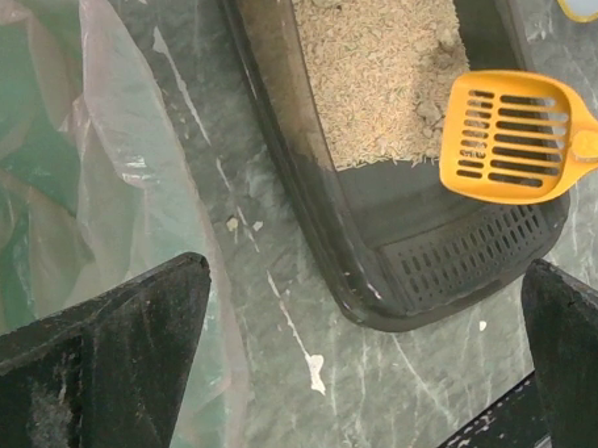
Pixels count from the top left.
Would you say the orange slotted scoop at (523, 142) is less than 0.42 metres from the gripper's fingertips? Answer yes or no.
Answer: Yes.
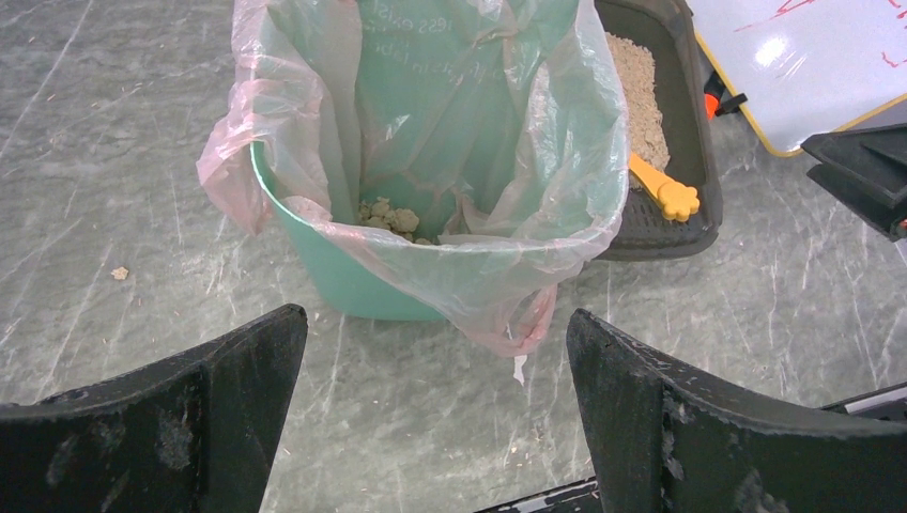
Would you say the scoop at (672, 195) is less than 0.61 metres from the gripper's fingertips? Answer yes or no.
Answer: Yes.
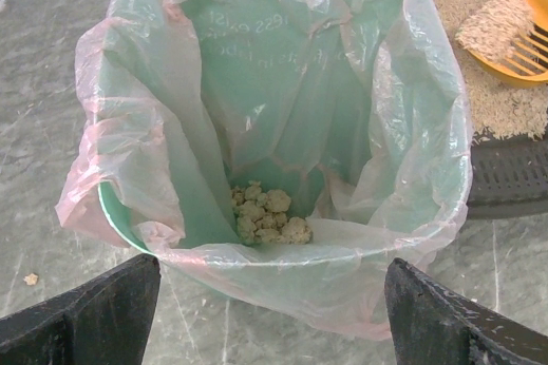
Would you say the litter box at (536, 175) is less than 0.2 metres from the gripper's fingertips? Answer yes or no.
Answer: No.
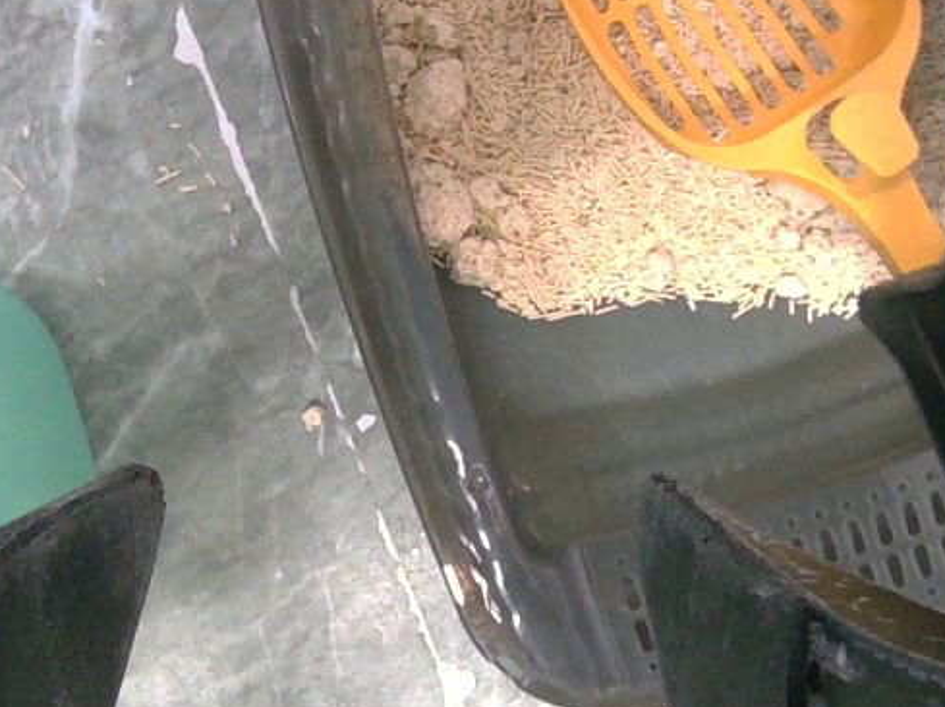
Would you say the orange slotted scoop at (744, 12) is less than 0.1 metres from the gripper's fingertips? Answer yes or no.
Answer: No.
